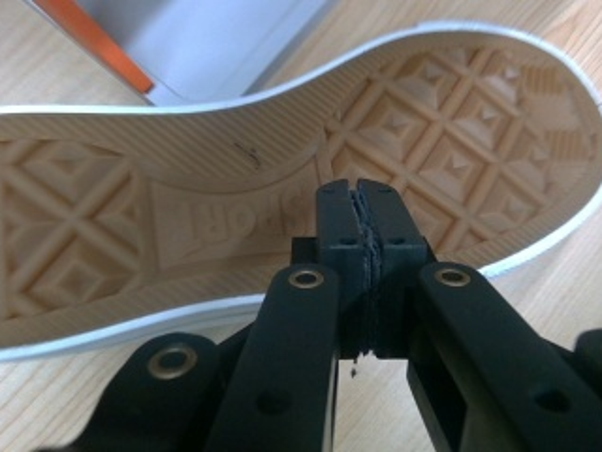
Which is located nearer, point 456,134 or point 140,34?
point 456,134

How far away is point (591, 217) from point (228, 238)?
0.17 m

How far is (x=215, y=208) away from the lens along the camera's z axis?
13.2cm

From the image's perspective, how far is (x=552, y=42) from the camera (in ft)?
0.63

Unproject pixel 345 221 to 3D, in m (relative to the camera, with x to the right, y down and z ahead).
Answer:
(0.010, -0.001, 0.095)

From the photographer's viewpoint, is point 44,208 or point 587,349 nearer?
point 587,349

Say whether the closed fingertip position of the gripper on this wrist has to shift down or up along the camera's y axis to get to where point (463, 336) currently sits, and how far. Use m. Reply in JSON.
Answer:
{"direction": "down", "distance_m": 0.022}

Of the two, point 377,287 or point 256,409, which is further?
point 377,287

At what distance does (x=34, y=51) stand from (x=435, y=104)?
176 millimetres

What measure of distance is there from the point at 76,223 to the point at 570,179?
0.495 feet

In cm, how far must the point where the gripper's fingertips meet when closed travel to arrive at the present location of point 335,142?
2.9

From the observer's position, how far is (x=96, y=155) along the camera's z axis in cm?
12.0

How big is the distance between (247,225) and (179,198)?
24 mm

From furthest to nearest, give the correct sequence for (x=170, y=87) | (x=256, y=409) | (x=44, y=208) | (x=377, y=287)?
(x=170, y=87) → (x=44, y=208) → (x=377, y=287) → (x=256, y=409)

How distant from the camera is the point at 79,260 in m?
0.12

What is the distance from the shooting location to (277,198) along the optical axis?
0.12 meters

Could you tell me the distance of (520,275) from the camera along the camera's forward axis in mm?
185

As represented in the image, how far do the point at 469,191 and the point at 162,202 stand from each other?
9.7cm

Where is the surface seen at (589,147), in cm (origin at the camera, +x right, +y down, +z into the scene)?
(9.5, -2.6, 12.8)

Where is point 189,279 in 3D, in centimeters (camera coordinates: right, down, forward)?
(-3.3, 1.6, 12.4)

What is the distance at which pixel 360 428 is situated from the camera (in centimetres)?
17.8

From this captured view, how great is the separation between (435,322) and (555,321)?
0.15 meters

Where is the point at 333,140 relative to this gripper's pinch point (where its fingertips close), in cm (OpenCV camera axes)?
(-0.1, -2.2, 2.1)

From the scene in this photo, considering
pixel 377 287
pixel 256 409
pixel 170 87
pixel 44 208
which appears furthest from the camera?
pixel 170 87

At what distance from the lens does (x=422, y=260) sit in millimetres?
84

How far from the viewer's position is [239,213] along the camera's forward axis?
4.94 inches

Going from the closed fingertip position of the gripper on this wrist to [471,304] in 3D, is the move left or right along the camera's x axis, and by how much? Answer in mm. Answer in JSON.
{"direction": "right", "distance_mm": 18}
